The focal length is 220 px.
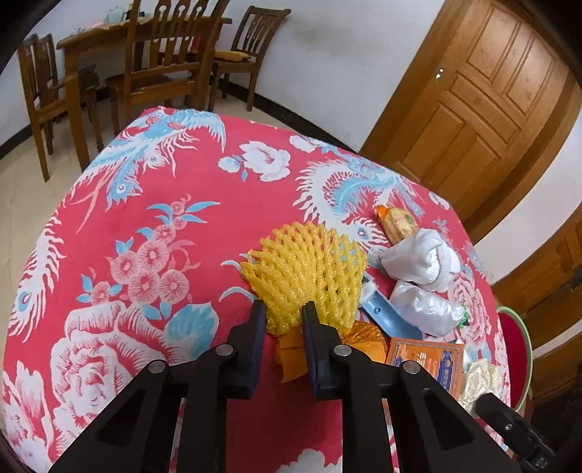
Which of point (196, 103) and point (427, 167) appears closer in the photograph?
point (196, 103)

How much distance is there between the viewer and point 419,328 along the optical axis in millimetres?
155

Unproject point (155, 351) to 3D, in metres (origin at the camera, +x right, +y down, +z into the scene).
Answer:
(-0.072, 0.057, 0.100)

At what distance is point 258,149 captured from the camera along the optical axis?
9.28 inches

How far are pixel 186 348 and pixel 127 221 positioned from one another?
10.2 cm

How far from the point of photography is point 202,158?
199 mm

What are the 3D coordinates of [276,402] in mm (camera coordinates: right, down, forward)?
(-5, 87, 105)

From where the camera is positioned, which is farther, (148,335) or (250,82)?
(250,82)

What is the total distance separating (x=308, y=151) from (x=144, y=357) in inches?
10.80

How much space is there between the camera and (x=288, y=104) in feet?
4.663

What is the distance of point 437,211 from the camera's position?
31.8 cm

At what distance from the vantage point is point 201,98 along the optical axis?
0.965 meters

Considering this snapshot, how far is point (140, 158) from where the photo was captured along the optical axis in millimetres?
174

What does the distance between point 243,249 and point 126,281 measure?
8.5 cm

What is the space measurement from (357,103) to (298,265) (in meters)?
1.435

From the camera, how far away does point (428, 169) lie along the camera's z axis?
123.7cm

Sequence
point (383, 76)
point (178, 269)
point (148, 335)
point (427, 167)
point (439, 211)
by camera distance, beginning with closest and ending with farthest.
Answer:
1. point (148, 335)
2. point (178, 269)
3. point (439, 211)
4. point (383, 76)
5. point (427, 167)

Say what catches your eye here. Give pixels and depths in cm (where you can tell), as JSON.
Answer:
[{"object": "tabletop", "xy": [175, 218], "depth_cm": 15.2}, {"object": "yellow foam net", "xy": [307, 271]}, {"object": "orange peel", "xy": [291, 349], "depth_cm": 10.3}]
